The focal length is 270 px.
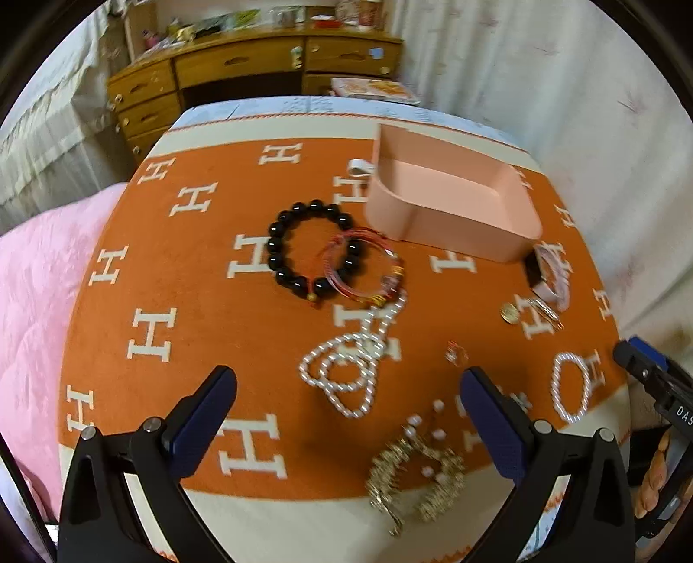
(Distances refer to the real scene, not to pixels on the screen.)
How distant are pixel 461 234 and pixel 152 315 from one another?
0.28 m

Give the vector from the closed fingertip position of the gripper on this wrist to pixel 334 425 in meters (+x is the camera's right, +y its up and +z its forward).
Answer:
(-0.007, -0.054, 0.033)

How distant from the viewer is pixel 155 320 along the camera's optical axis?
0.591 feet

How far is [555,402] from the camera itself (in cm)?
17.4

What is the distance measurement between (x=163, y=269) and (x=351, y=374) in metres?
0.19

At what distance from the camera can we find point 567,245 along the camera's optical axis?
0.28 m

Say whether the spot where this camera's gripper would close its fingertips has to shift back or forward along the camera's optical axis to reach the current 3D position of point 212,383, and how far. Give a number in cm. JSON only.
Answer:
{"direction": "back", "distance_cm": 4.3}

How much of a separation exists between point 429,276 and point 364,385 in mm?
109

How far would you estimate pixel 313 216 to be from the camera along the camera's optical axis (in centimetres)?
24.1

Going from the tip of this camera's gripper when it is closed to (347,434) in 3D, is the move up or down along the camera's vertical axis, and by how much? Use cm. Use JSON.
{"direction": "down", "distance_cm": 6.0}

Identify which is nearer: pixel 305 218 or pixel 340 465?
pixel 340 465

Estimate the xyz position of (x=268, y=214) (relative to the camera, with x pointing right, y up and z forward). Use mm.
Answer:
(-73, 75, 238)

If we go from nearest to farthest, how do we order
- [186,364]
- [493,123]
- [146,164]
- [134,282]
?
[186,364] → [134,282] → [146,164] → [493,123]

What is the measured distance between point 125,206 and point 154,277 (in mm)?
140

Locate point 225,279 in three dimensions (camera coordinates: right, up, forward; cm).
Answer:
(-9.8, 1.2, 20.4)

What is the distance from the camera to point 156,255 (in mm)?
207

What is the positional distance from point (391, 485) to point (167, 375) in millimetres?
181

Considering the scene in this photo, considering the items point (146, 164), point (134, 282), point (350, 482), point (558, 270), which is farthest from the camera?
point (146, 164)

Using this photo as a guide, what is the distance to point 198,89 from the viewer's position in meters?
0.70

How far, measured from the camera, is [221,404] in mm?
91

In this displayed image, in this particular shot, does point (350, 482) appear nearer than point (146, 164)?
Yes

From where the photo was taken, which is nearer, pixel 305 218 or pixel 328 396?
pixel 328 396

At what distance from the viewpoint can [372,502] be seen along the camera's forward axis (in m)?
0.14

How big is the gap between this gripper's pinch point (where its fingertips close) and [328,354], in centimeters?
5.7

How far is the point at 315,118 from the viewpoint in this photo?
33.3 centimetres

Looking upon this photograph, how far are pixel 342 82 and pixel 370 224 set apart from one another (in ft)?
2.43

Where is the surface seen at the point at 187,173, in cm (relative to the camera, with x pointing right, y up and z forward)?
(-19.2, 14.6, 26.0)
